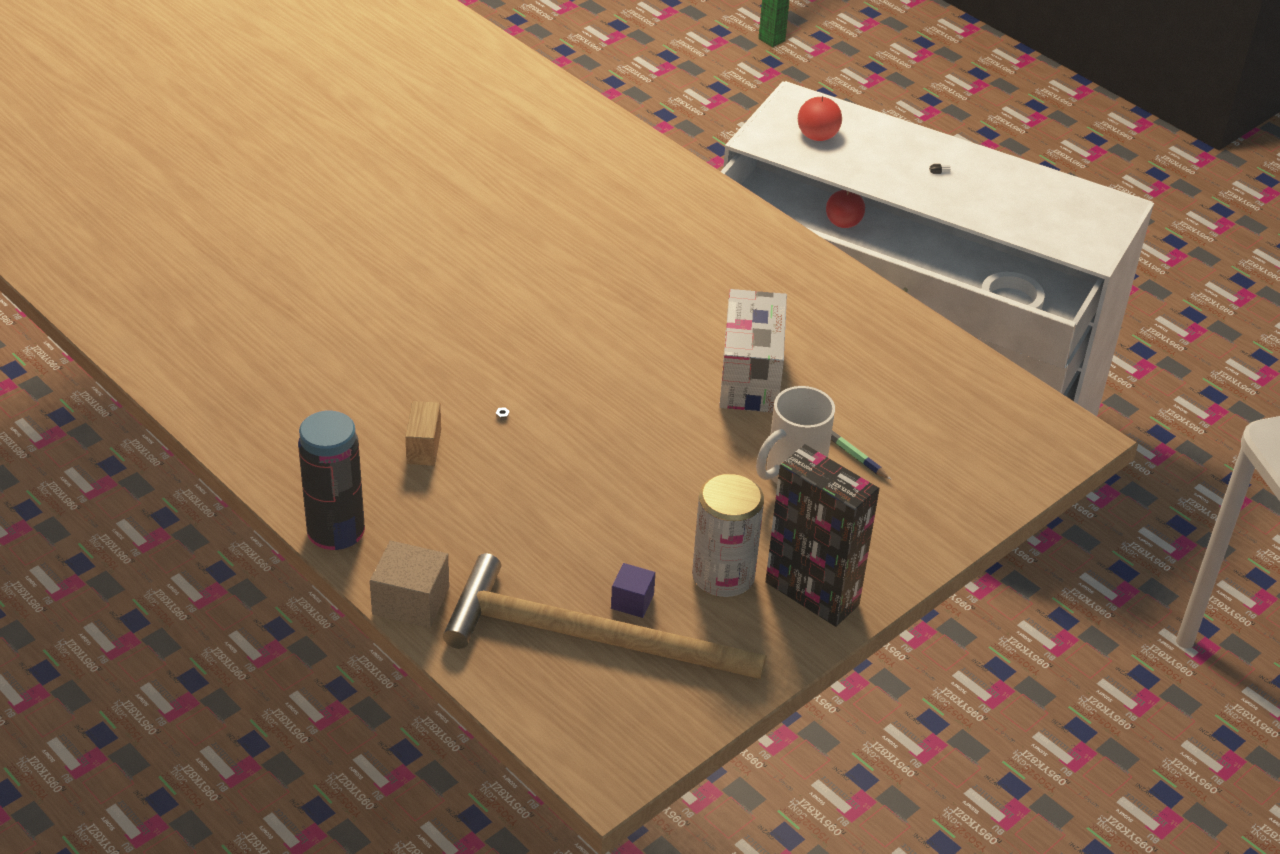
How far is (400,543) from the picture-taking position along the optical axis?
2.068m

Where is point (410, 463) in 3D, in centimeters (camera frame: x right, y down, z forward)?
(-25.2, 4.0, 222.6)

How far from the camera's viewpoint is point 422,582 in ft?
6.660

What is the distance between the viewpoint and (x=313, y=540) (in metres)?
2.122

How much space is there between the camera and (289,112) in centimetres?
270.8

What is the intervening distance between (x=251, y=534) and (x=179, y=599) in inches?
6.86

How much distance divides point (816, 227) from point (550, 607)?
4.768 feet

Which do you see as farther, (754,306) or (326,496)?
(754,306)

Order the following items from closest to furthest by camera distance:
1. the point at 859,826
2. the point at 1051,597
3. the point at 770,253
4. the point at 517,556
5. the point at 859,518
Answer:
the point at 859,518 < the point at 517,556 < the point at 770,253 < the point at 859,826 < the point at 1051,597

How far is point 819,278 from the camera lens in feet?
8.191

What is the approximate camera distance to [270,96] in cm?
273.4

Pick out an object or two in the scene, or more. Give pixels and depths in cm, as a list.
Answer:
- can (727, 535): 203.4 cm
- pencil (858, 455): 225.5 cm

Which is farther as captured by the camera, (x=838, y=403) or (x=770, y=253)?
(x=770, y=253)

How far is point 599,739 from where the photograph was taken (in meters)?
1.961

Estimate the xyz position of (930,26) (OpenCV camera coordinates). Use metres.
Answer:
(0.655, -0.904, 4.568)

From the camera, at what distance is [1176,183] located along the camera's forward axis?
4.165 meters

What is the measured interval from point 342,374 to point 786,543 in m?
0.588

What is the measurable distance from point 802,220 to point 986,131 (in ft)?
3.463
